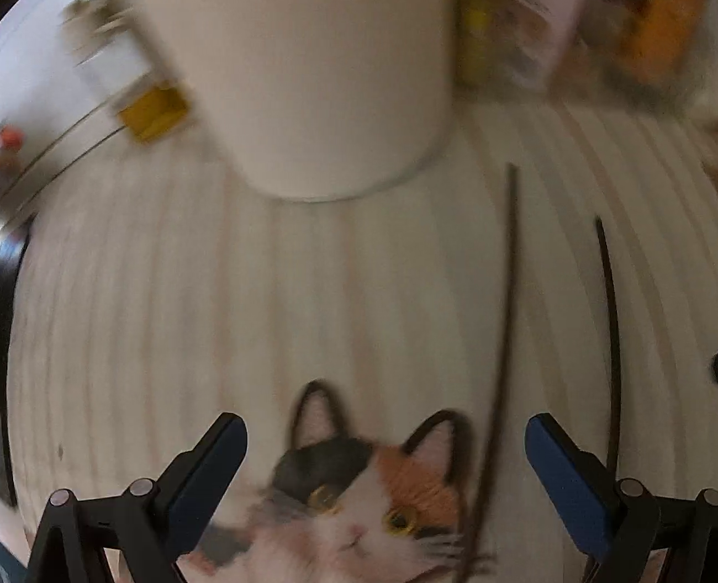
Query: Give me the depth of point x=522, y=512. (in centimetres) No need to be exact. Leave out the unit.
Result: 13
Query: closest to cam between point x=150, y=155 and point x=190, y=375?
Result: point x=190, y=375
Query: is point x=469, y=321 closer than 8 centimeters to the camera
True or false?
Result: False
